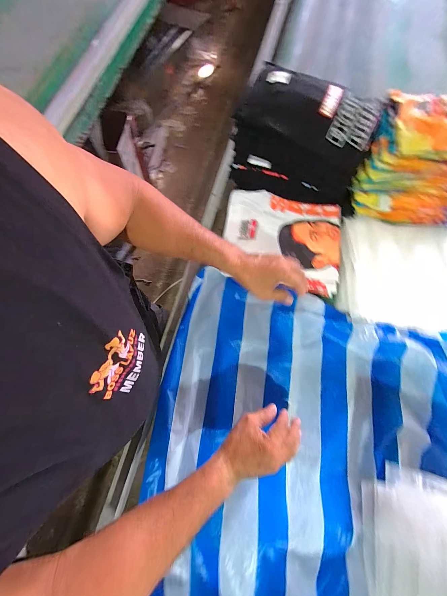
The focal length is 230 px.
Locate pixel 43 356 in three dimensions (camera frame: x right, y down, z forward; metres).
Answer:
(-0.134, 0.043, 0.169)

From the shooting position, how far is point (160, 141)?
174.1 centimetres

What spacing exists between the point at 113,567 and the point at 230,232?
55.5 cm

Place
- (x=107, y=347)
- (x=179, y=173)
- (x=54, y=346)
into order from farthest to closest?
(x=179, y=173) > (x=107, y=347) > (x=54, y=346)

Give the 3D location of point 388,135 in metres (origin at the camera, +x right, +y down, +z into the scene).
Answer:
(0.353, -0.348, 0.489)

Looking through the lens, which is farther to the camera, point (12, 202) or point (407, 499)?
point (407, 499)

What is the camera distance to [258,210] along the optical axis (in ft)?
1.85

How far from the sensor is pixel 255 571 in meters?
0.38

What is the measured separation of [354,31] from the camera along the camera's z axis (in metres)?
0.89

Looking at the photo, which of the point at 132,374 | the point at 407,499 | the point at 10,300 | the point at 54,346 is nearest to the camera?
the point at 10,300

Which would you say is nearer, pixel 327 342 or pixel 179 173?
pixel 327 342

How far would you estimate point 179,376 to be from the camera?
1.555 ft

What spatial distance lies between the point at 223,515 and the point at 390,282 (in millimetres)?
635

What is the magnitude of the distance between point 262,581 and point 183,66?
10.196 feet

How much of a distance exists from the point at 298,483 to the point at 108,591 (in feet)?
1.09

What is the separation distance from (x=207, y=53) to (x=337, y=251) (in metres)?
2.48

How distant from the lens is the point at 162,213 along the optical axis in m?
0.36

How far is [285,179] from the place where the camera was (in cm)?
55.9

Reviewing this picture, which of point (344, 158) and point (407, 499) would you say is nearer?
point (407, 499)

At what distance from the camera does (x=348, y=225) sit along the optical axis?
1.864 ft

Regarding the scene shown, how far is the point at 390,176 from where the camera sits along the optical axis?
0.52m

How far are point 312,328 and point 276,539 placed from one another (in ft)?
1.25

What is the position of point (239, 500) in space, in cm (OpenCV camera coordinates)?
(2.8, 36.8, 41.5)
